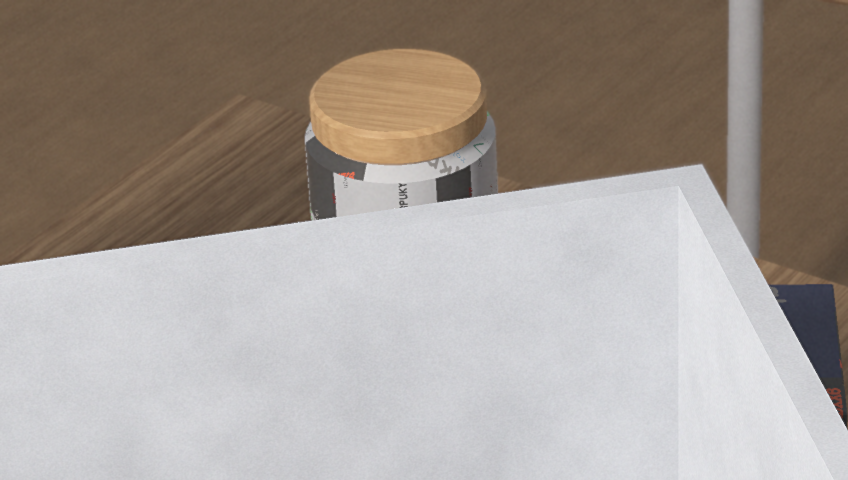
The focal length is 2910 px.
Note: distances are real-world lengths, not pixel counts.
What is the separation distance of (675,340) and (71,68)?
90.40 inches

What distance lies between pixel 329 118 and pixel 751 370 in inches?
11.97

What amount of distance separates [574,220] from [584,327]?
41 mm

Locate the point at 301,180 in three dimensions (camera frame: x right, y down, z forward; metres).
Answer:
(-0.057, -0.028, 1.356)

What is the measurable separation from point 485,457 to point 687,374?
0.239 ft

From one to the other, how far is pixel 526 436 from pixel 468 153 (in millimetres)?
194

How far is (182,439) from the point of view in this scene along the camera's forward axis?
933 millimetres

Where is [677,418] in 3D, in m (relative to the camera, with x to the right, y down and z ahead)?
(0.084, 0.059, 0.968)

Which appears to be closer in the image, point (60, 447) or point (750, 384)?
point (750, 384)

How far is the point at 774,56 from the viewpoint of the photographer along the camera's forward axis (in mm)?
3136

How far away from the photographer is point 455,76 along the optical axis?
1.142m

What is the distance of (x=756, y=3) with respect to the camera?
236.6 centimetres

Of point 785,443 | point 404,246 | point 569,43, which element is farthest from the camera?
point 569,43

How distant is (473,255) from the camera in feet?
3.010

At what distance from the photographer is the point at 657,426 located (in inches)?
38.11

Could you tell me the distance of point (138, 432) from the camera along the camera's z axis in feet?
3.045

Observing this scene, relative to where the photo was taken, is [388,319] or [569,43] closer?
[388,319]

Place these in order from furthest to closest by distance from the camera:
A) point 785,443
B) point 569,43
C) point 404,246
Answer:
point 569,43 > point 404,246 > point 785,443

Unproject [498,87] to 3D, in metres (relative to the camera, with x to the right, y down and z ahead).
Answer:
(0.080, -0.163, 3.108)

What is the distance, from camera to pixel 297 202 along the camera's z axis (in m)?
1.340

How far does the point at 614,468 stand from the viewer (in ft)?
3.195

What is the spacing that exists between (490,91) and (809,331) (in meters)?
1.998
